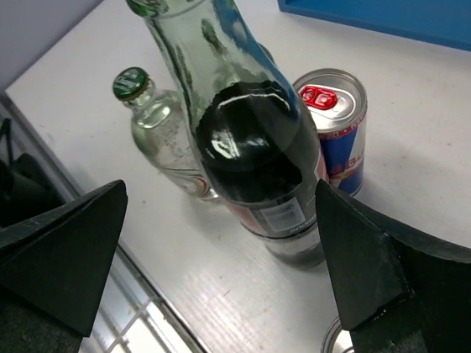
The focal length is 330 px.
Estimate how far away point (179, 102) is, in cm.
25.5
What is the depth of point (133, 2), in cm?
9.0
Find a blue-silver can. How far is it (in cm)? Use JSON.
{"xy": [337, 130], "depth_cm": 20.1}
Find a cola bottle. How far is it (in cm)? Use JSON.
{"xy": [258, 168], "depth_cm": 13.7}
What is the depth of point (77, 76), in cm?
53.6
